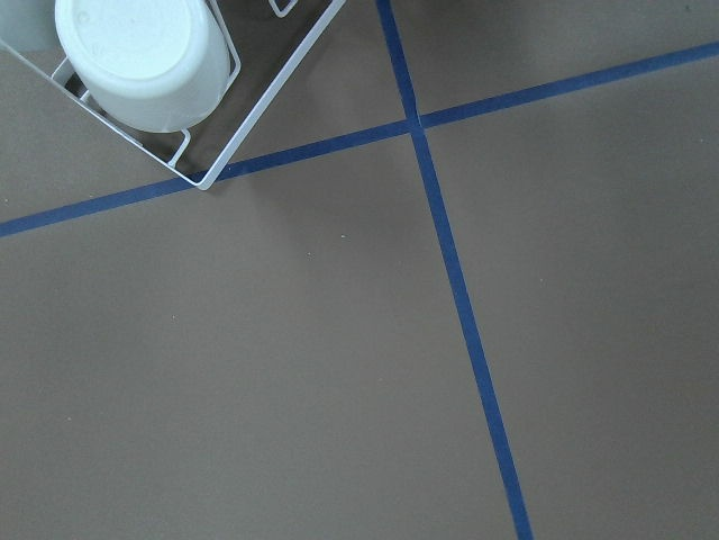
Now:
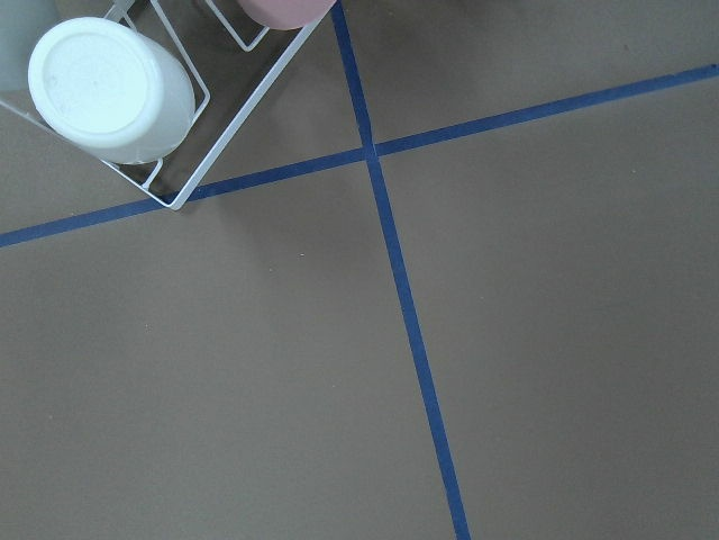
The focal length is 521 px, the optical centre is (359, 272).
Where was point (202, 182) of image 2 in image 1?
[233, 159]
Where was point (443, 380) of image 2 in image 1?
[500, 371]
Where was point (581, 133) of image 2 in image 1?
[643, 100]
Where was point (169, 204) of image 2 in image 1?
[197, 182]
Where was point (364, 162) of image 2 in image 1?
[408, 135]
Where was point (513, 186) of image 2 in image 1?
[572, 158]
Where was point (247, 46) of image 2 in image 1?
[281, 11]
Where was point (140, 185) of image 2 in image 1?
[166, 162]
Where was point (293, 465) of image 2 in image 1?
[337, 467]
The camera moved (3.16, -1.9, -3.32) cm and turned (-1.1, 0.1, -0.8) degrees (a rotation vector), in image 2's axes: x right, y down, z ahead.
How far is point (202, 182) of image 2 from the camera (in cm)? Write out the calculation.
Match in image 1: (233, 159)
Lens distortion: small
Corrected for the turn = (233, 159) rotated by (1.1, -0.1, 0.8) degrees = (233, 147)
Parallax in y = 147 − 182 = -35 px
Pixels from centre = 147 − 272 = -125 px
Depth = (focal length × move down − pixels from centre × move ahead) / parallax = (521 × (-1.9) − (-125) × (-3.32)) / (-35) = (-989.9 − 415) / (-35) = -1404.9 / (-35) = 40.1 cm
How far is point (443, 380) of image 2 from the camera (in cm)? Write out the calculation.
Match in image 1: (500, 371)
Lens distortion: small
Corrected for the turn = (500, 371) rotated by (1.1, -0.1, 0.8) degrees = (497, 363)
Parallax in x = 497 − 443 = 54 px
Pixels from centre = 497 − 359 = 138 px
Depth = (focal length × move right − pixels from centre × move ahead) / parallax = (521 × 3.16 − 138 × (-3.32)) / 54 = (1646.36 − (-458.16)) / 54 = 2104.52 / 54 = 39.0 cm
